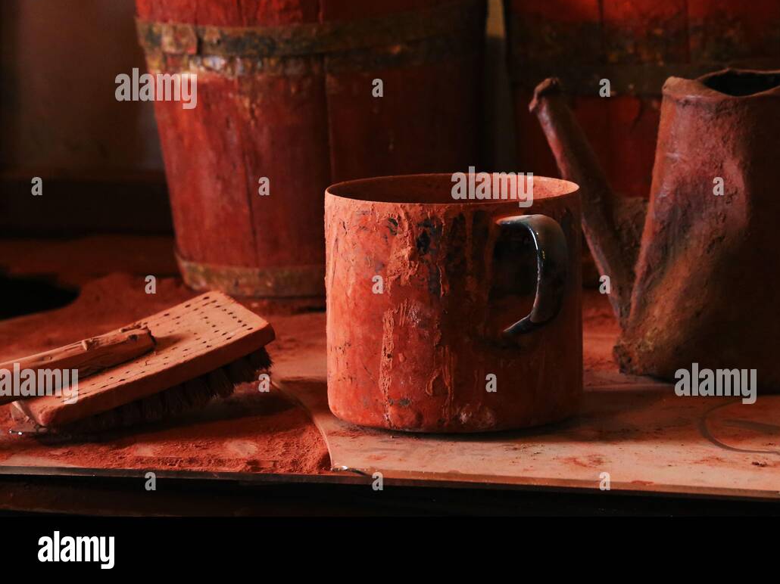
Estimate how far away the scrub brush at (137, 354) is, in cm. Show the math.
Edges: (11, 418), (272, 328)
Actual span across the line of sight ≈ 35.0 cm
Span in pixels = sqrt((272 - 11)^2 + (418 - 328)^2) = 276 px
Focal length ≈ 1320 px
Distance = focal length * actual span / span in pixels = 1320 * 35.0 / 276 = 167.4 cm
